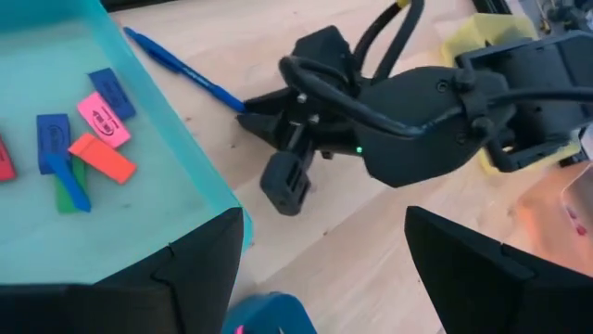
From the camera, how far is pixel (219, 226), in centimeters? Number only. 8.7
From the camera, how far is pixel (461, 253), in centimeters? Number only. 7.6
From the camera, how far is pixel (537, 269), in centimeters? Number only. 6.2
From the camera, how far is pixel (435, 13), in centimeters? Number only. 52.3
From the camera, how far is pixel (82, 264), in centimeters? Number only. 23.7
